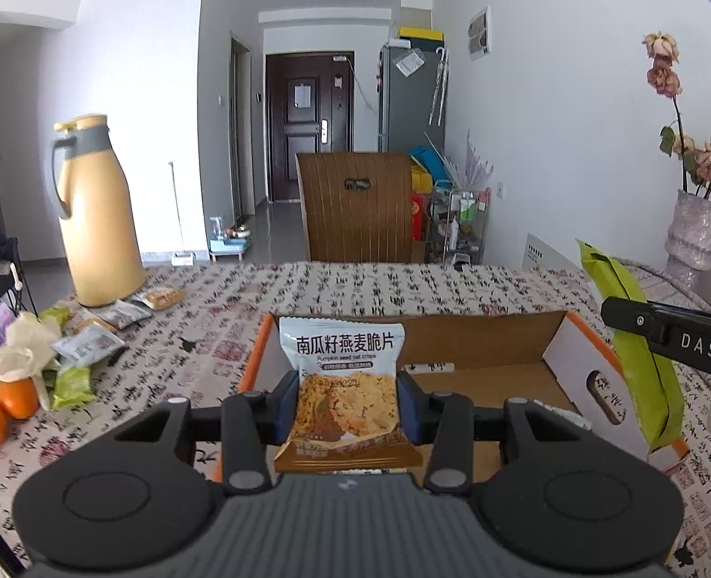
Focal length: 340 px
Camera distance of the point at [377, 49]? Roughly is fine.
368 centimetres.
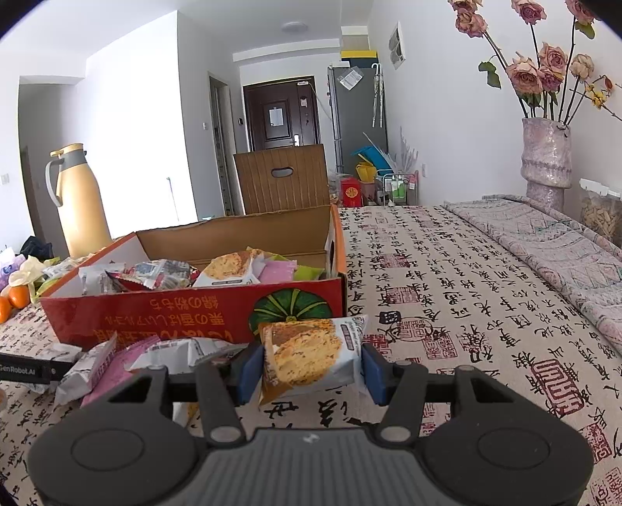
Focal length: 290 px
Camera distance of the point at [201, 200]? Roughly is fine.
278 centimetres.
